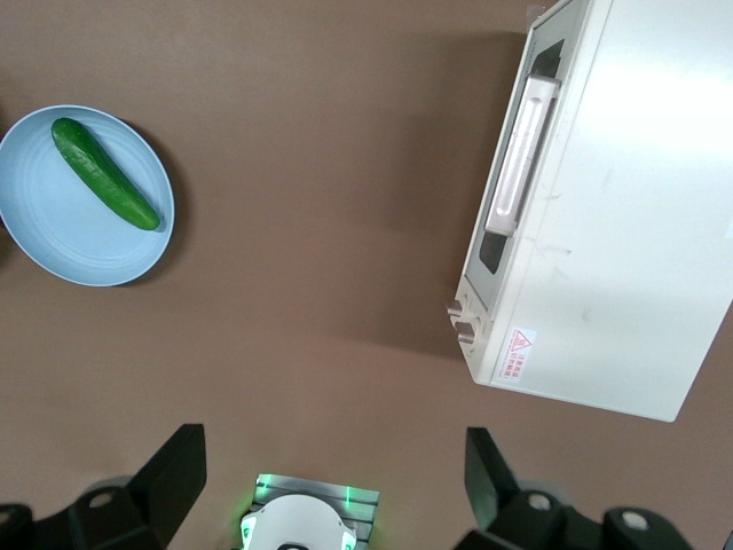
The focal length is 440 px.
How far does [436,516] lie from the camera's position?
72.6cm

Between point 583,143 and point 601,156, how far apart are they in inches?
0.75

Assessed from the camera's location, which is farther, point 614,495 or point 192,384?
point 614,495

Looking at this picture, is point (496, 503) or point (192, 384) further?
point (192, 384)

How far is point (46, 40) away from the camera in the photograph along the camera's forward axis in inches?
20.52

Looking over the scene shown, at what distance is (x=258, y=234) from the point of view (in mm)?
590

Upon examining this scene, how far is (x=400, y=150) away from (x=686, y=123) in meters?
0.303

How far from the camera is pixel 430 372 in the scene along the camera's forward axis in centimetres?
65.0

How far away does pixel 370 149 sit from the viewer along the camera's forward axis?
55.8cm

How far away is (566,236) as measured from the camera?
377 millimetres

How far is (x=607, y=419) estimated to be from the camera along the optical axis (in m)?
0.668

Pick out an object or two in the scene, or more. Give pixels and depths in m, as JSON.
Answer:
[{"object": "whole door", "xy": [512, 189], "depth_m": 0.384}]

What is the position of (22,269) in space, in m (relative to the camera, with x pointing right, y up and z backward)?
(-0.483, 0.008, -0.604)

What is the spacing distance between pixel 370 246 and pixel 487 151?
19.3 cm

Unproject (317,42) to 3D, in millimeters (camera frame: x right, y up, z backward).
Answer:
(-64, 277, -523)

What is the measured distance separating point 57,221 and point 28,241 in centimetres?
4.5

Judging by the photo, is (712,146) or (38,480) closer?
(712,146)

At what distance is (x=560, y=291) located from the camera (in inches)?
15.40
